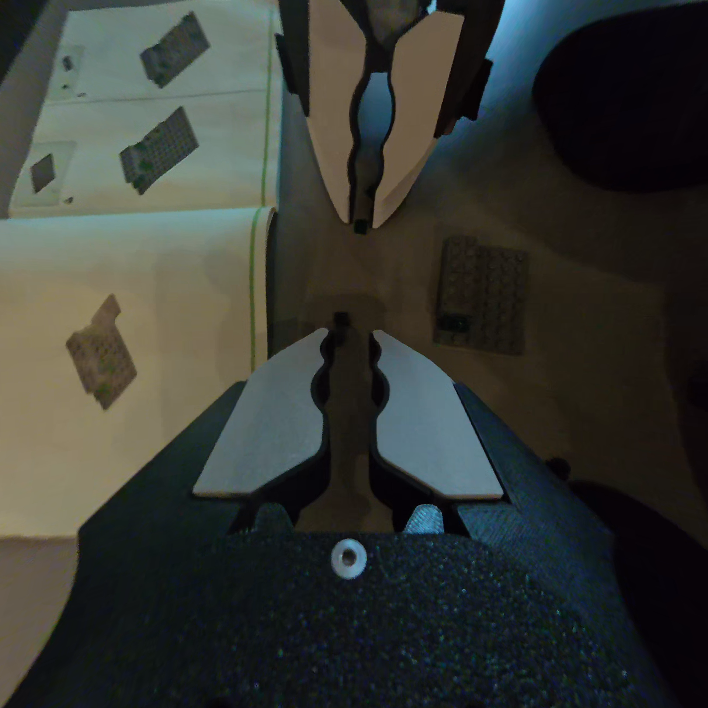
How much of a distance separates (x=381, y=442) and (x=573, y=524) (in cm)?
4.1

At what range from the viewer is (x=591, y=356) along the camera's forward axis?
0.167 metres

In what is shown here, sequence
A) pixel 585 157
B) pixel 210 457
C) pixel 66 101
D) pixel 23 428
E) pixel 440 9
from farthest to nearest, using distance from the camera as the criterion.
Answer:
1. pixel 66 101
2. pixel 585 157
3. pixel 23 428
4. pixel 440 9
5. pixel 210 457

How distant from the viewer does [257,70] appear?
0.220m

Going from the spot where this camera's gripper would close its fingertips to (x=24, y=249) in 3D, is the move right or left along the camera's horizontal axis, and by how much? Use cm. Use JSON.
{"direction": "left", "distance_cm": 18.6}

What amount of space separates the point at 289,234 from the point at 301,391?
13.7cm

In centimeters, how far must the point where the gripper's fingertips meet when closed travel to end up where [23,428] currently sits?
18.6

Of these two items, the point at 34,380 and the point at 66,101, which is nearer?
the point at 34,380

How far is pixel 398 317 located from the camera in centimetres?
17.7

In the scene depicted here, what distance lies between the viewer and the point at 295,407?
8.4 cm

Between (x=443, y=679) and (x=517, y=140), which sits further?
(x=517, y=140)

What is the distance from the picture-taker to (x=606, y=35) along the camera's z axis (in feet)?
0.635

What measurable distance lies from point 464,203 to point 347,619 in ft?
0.701

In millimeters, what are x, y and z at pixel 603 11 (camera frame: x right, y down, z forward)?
(186, -256, 222)

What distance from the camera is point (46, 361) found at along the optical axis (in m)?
0.163

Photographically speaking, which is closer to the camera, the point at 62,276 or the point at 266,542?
the point at 266,542

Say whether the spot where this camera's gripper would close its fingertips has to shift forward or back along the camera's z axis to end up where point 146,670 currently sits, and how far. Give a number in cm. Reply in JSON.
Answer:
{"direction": "back", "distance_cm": 10.6}

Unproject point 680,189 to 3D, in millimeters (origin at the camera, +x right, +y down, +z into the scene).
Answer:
(206, -104, 188)

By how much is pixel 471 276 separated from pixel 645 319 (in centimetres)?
10.4

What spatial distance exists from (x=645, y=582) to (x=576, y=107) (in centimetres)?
25.8

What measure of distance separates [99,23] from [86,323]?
26.5 centimetres

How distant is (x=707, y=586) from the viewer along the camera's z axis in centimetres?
12.5

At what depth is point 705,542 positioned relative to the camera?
144 mm

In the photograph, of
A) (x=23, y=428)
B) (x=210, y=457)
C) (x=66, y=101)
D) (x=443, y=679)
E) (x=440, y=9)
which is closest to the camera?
(x=443, y=679)

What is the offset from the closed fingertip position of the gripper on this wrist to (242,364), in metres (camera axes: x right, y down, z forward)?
(-0.061, 0.015, 0.020)

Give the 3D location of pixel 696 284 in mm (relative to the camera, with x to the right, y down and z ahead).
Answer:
(200, -41, 173)

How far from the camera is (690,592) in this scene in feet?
0.406
